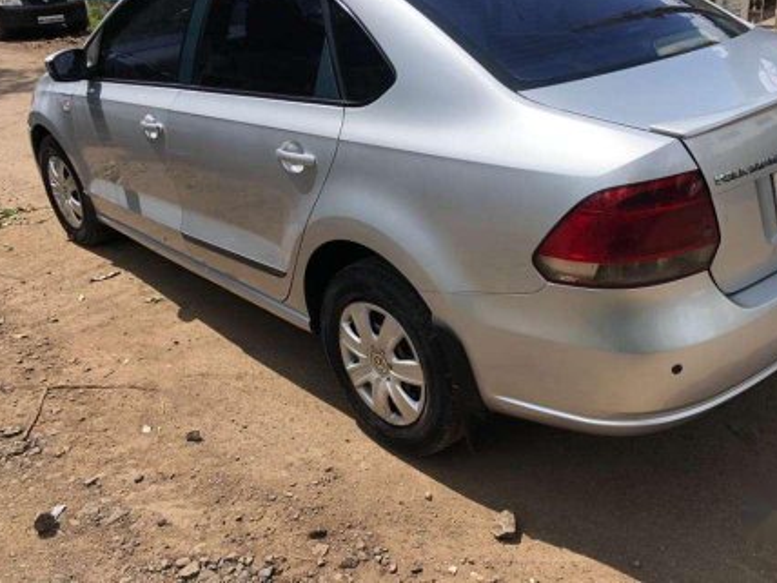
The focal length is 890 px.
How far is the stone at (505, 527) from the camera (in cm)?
273.2
